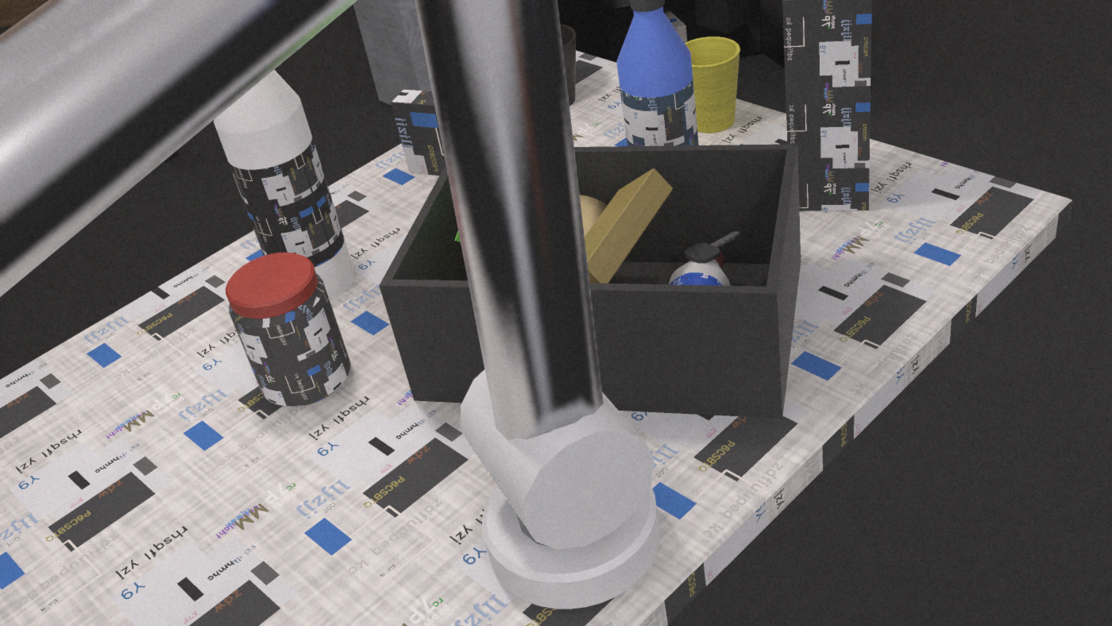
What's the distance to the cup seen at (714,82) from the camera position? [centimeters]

119 cm

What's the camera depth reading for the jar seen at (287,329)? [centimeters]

93 cm

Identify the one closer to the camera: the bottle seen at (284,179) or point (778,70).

The bottle seen at (284,179)

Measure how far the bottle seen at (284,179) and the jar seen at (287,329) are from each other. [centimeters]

16 cm

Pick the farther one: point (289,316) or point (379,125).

Point (379,125)

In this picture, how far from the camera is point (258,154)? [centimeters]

100 cm

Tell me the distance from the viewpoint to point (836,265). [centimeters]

103 cm

